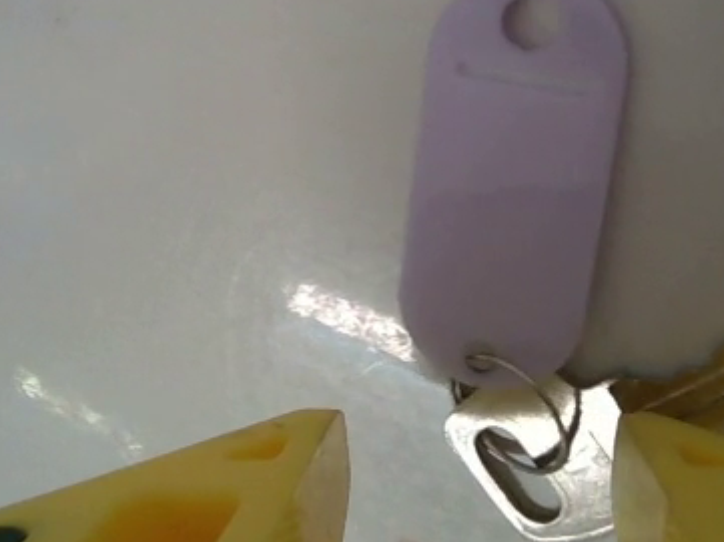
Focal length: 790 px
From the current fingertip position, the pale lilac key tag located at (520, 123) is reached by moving 0.4 cm right, 3.6 cm up and 1.4 cm forward.
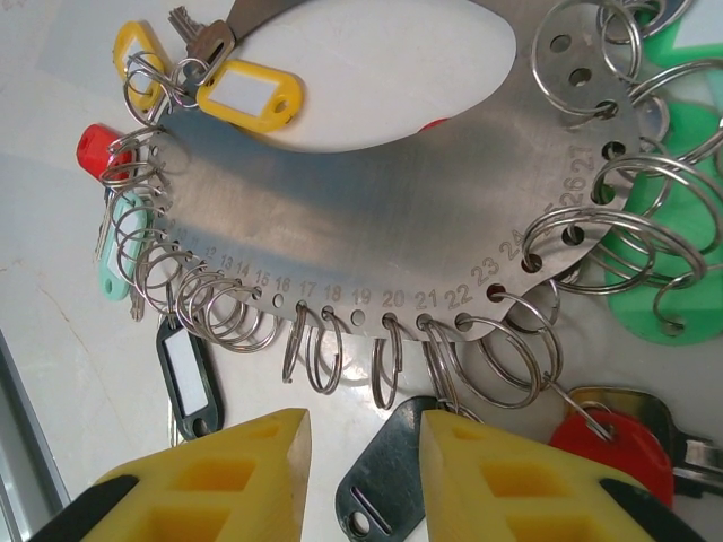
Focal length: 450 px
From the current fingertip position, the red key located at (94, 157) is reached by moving 12.6 cm left, 2.7 cm up and 13.7 cm forward.
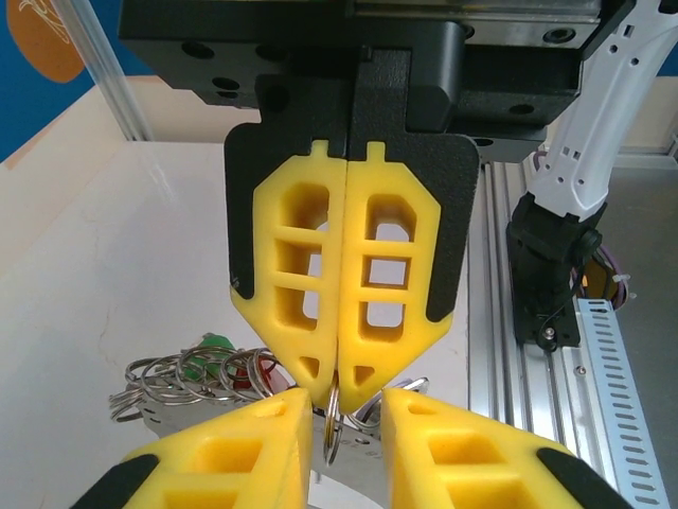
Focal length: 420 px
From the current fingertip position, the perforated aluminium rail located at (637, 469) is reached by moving 27.9 cm right, 28.1 cm down and 19.7 cm forward.
